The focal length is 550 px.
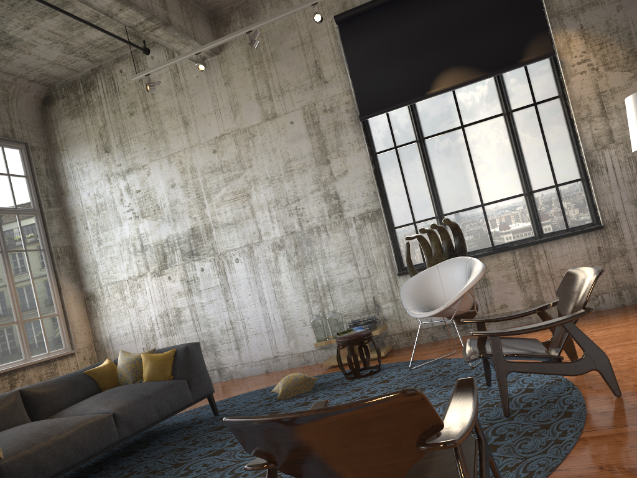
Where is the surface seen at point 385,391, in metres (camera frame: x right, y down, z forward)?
(0.62, 1.25, 5.10)

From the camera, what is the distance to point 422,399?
1706 mm

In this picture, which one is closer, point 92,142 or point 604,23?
point 604,23

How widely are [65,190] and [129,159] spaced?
4.45 feet

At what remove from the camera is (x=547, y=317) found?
4286 millimetres

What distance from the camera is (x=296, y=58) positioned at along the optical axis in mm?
7642

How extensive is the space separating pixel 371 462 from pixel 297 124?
6.36m

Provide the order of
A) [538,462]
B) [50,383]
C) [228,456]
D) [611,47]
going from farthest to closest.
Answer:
[611,47]
[50,383]
[228,456]
[538,462]

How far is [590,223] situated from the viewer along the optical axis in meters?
6.61

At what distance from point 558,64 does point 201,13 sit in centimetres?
481

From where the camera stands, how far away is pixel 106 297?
29.2 feet

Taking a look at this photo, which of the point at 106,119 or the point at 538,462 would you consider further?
the point at 106,119

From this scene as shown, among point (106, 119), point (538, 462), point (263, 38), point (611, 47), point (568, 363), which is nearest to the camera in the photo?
point (538, 462)

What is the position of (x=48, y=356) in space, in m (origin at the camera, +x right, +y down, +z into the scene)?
(-4.02, 1.49, 8.19)

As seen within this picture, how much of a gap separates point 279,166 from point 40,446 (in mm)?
4914

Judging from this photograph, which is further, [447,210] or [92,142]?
[92,142]

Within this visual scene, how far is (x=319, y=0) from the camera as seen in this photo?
21.0 feet

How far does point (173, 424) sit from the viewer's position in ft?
19.6

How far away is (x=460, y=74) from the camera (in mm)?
6904

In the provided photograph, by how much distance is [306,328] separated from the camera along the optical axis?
778 centimetres

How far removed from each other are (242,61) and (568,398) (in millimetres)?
6301

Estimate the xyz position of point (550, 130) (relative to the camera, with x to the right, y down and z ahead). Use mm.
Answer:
(2824, -1540, 6719)

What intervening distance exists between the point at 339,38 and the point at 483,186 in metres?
2.78
